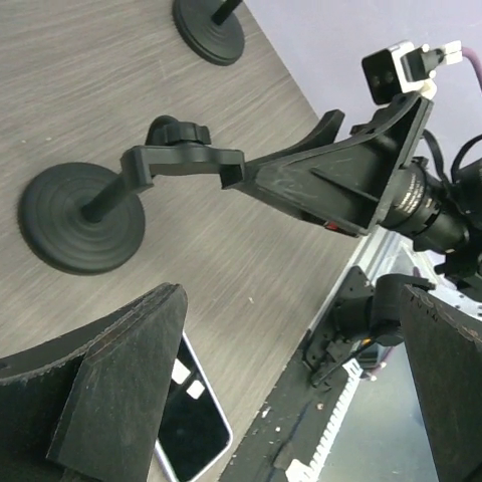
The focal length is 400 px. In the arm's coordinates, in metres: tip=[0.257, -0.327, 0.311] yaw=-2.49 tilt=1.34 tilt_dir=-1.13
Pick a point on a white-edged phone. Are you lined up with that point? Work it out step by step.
White-edged phone: pixel (197, 428)
Spot straight below the gripper: (71, 355)
Error right in the image ≈ 0.128 m
Error up in the image ≈ -0.063 m
Image right, in the arm's axes = (cos(yaw), sin(yaw)) = (cos(-2.49), sin(-2.49)) = (-0.795, -0.606)
Image up, in the arm's axes = (-sin(yaw), cos(yaw)) = (0.606, -0.795)
Move = error right × image right + error up × image up = 0.128 × (-0.795, -0.606) + (-0.063) × (0.606, -0.795) = (-0.140, -0.027) m
Goal = tip + move = (0.257, -0.327) + (-0.140, -0.027) = (0.117, -0.354) m
Length of the move = √((-0.140)² + (-0.027)²) = 0.143 m
Lined up (within 0.02 m)? 0.143 ≥ 0.02, so no
